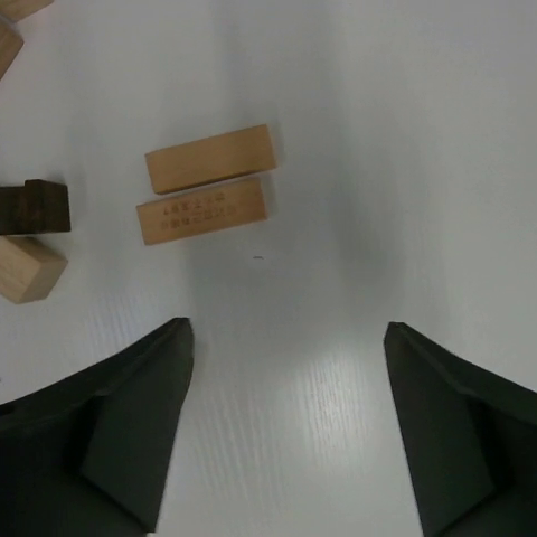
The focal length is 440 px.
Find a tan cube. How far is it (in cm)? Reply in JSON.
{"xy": [21, 269], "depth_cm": 25.1}
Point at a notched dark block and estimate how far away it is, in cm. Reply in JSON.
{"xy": [34, 207], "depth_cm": 24.8}
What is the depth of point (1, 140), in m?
0.275
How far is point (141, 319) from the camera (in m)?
0.279
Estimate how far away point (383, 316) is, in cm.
27.4
